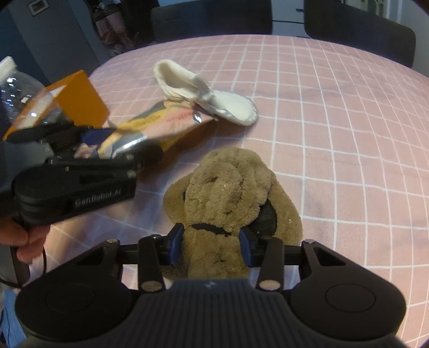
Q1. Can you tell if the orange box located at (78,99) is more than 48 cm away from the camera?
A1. No

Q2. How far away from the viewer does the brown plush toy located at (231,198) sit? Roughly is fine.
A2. 12 cm or so.

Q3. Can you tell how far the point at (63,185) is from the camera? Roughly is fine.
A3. The camera is 10 cm from the point at (63,185).

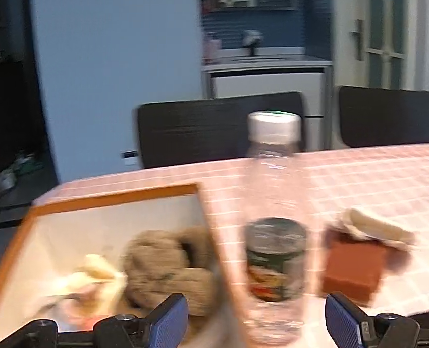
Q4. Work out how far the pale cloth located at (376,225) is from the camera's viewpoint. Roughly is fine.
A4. The pale cloth located at (376,225) sits about 42 cm away.

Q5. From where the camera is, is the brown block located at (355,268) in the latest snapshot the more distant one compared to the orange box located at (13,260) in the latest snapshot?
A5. Yes

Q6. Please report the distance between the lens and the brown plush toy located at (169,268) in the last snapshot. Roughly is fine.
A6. Depth: 35 cm.

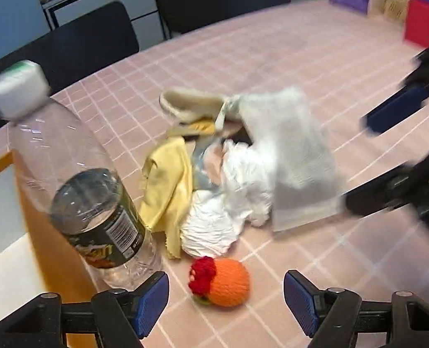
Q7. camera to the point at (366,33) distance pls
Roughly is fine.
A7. Somewhere near 64 cm.

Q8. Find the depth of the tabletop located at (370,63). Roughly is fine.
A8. Roughly 53 cm from the viewpoint.

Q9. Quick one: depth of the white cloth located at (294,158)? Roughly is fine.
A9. 30 cm, roughly.

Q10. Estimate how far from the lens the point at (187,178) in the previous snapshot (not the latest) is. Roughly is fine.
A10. Depth: 77 cm.

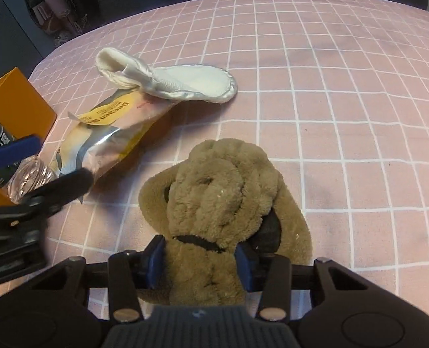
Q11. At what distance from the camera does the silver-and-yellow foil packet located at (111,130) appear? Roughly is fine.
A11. Estimated at 18 cm.

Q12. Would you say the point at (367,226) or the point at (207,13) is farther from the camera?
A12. The point at (207,13) is further.

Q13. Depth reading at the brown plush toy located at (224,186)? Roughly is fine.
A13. Around 12 cm.

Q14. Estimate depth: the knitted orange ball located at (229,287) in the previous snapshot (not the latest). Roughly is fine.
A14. Roughly 24 cm from the viewpoint.

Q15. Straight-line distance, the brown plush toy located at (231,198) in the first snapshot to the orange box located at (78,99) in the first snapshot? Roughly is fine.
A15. roughly 32 cm

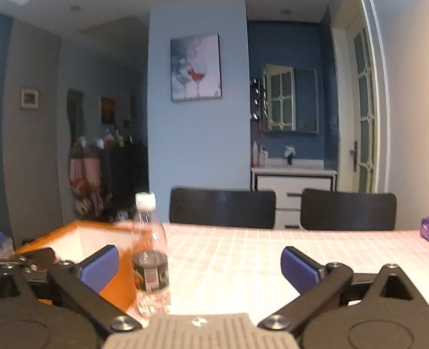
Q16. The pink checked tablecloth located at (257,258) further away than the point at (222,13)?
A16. No

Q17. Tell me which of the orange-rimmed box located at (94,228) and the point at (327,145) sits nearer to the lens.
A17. The orange-rimmed box located at (94,228).

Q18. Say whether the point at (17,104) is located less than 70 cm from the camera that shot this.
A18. No

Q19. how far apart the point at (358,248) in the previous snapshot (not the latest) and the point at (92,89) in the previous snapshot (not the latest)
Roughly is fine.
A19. Roughly 41 cm.

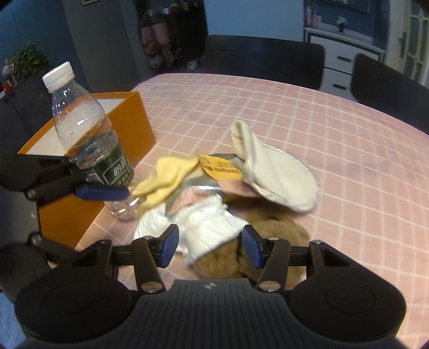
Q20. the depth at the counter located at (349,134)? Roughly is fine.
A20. Estimated at 34 cm.

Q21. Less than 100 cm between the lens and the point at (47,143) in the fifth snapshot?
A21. No

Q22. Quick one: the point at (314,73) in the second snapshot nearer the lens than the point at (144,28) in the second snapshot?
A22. No

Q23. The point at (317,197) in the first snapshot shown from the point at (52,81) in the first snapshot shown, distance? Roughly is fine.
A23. I get 252 cm.

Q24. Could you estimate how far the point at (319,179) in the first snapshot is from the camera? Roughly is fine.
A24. Maybe 20 cm.

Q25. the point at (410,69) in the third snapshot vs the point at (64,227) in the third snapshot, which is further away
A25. The point at (410,69) in the third snapshot is the more distant one.

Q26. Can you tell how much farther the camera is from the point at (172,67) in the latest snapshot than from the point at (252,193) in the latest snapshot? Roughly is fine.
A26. I'd say 231 cm.

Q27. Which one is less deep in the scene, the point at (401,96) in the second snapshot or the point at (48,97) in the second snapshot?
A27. The point at (401,96) in the second snapshot is nearer.

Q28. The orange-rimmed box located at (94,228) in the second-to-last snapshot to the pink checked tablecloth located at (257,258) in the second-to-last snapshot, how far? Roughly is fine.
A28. Straight line: 44 cm.

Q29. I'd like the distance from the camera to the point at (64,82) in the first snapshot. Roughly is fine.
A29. Depth: 27 cm.

